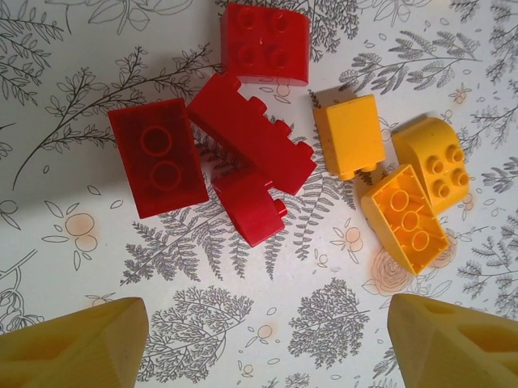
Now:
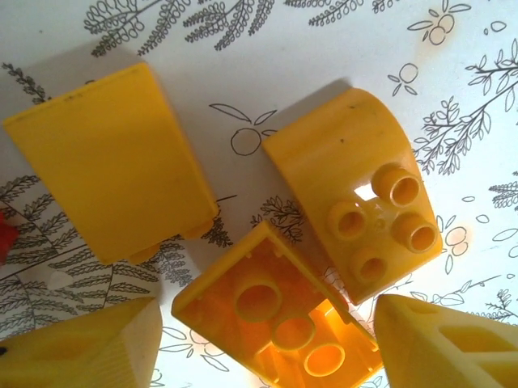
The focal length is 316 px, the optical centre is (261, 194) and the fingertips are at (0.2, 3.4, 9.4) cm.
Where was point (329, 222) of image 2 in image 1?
[429, 166]
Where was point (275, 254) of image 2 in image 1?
[410, 176]
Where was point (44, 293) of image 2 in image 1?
[291, 197]
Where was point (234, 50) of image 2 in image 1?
[386, 96]
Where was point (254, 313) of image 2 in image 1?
[397, 206]
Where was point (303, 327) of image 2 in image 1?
[414, 219]
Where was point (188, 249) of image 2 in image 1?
[354, 184]
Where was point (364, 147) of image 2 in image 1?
[441, 137]
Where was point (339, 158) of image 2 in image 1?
[431, 141]
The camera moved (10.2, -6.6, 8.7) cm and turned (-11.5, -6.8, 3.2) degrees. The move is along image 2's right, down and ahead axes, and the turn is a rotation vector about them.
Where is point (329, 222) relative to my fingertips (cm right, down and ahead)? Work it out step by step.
Same point in image 1: (429, 166)
Lens distortion: small
With the camera's turn undone = (429, 166) rotated by (11.5, 6.8, -3.2) degrees = (486, 83)
Parallax in x = 486 − 329 = 157 px
Pixels from centre = 486 − 261 = 225 px
Depth = (focal length × move right − pixels from centre × move ahead) ÷ parallax = (316 × 10.2 − 225 × 8.7) ÷ 157 = (3223.2 − 1957.5) ÷ 157 = 1265.7 ÷ 157 = 8.1 cm
Right of the camera = (x − centre x) × depth ÷ focal length = (329 − 261) × 8.1 ÷ 316 = 1.7 cm
Down from the camera = (y − centre y) × depth ÷ focal length = (222 − 194) × 8.1 ÷ 316 = 0.7 cm
From the fingertips = (right, down, depth) − fingertips = (1.7, 0.7, 8.1) − (0.2, 3.4, 9.4) = (1.5, -2.7, -1.3) cm
Between the fingers? no
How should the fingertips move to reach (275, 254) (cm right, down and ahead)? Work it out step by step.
Same point in image 1: (410, 176)
Lens distortion: small
With the camera's turn undone = (410, 176) rotated by (11.5, 6.8, -3.2) degrees = (462, 97)
Parallax in x = 462 − 275 = 187 px
Pixels from centre = 462 − 261 = 201 px
Depth = (focal length × move right − pixels from centre × move ahead) ÷ parallax = (316 × 10.2 − 201 × 8.7) ÷ 187 = (3223.2 − 1748.7) ÷ 187 = 1474.5 ÷ 187 = 7.9 cm
Right of the camera = (x − centre x) × depth ÷ focal length = (275 − 261) × 7.9 ÷ 316 = 0.4 cm
Down from the camera = (y − centre y) × depth ÷ focal length = (254 − 194) × 7.9 ÷ 316 = 1.5 cm
From the fingertips = (right, down, depth) − fingertips = (0.4, 1.5, 7.9) − (0.2, 3.4, 9.4) = (0.2, -1.9, -1.5) cm
Between the fingers? no
